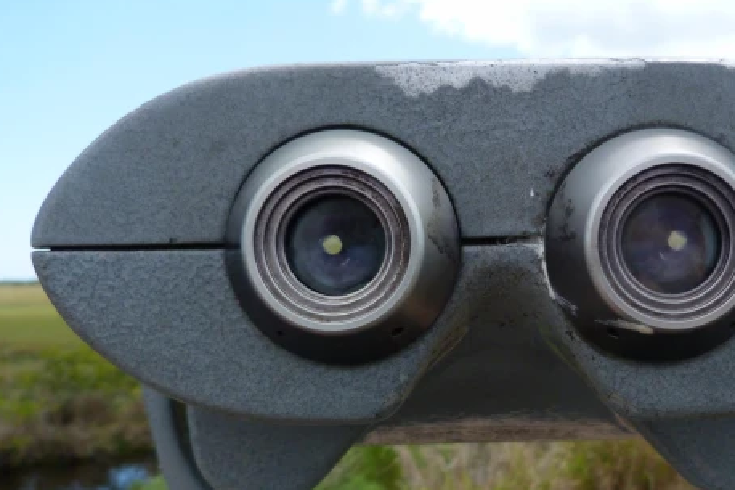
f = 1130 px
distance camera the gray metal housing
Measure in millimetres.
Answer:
239
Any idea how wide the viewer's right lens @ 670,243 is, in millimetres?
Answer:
20
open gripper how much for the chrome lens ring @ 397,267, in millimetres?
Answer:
45
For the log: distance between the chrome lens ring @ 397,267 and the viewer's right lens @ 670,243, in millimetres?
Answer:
54
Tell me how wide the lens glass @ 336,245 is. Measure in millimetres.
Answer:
19
